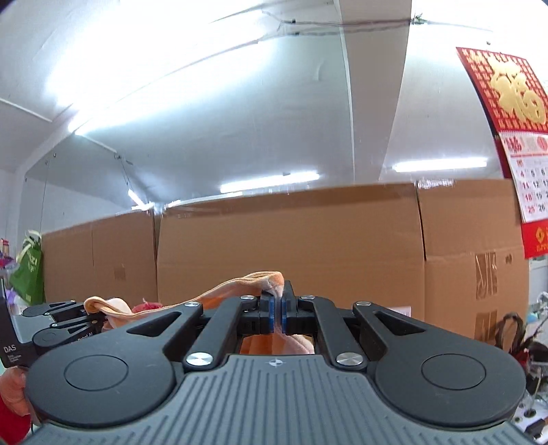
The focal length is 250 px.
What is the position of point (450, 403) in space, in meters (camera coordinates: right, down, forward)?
(0.036, 0.037, 0.033)

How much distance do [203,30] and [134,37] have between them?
0.306 m

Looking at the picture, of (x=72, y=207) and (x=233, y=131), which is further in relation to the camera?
(x=72, y=207)

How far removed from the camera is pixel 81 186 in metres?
2.375

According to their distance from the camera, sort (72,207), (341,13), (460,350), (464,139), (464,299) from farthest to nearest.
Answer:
1. (72,207)
2. (464,139)
3. (341,13)
4. (464,299)
5. (460,350)

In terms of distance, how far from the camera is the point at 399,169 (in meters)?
2.237

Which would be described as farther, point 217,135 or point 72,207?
point 72,207

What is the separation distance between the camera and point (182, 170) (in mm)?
2305

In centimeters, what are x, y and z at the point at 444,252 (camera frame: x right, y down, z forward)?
(33.7, 5.8, 43.6)

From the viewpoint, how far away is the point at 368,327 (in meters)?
0.072

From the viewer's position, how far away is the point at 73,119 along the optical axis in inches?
40.67

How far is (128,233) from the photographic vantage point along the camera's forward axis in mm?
690

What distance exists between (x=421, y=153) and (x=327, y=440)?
2366mm

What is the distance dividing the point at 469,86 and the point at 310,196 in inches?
54.44

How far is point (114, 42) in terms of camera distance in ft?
2.324

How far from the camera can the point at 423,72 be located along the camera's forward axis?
3.342 feet

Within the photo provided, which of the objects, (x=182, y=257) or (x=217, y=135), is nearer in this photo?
(x=182, y=257)

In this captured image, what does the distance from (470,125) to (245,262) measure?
1906 mm

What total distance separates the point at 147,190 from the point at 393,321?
3.196m

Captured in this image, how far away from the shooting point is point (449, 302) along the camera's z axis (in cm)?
41.7

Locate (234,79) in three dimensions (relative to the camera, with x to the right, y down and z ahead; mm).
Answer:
(-221, -732, 1143)

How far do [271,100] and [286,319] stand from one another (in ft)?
4.763

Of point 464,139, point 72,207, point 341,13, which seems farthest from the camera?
point 72,207
